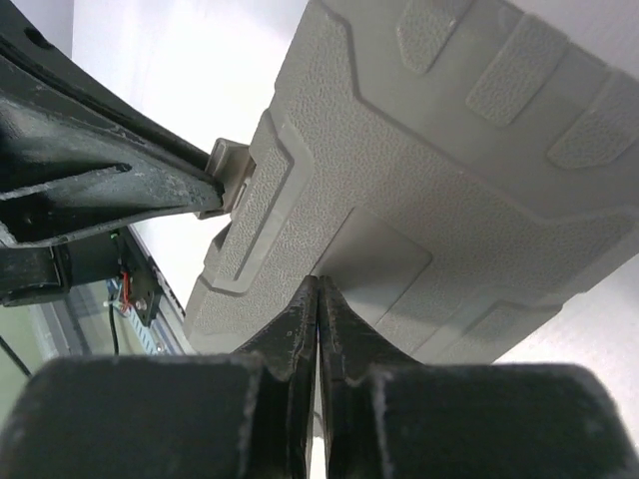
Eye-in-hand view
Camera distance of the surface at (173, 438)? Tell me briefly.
The surface at (173, 438) has a depth from the camera of 3.0 cm.
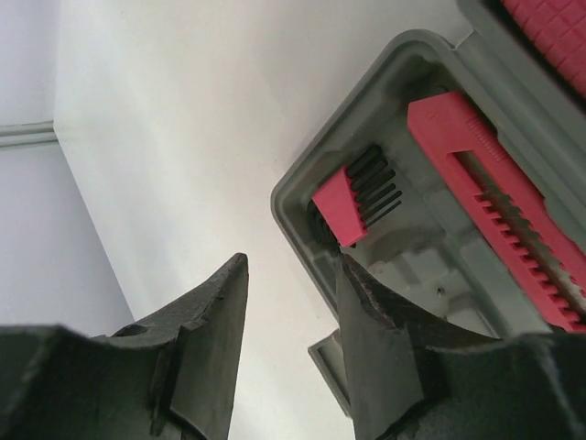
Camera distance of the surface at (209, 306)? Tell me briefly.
The surface at (209, 306) has a depth from the camera of 8.9 cm.
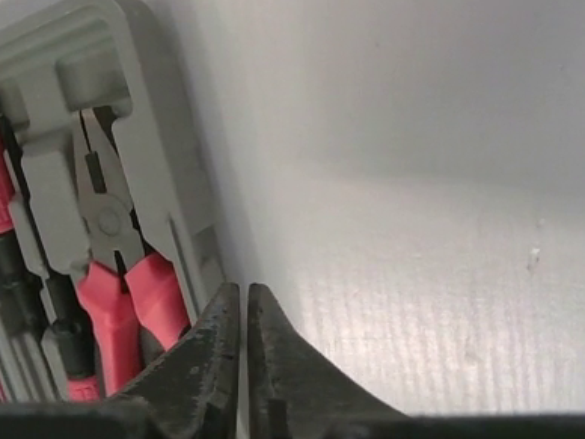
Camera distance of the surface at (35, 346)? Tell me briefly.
The surface at (35, 346) has a depth from the camera of 24.6 cm.
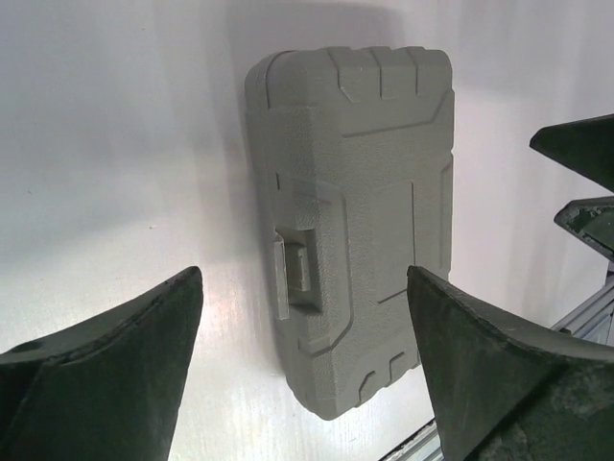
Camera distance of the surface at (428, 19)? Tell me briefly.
The surface at (428, 19) has a depth from the camera of 25.0 cm.
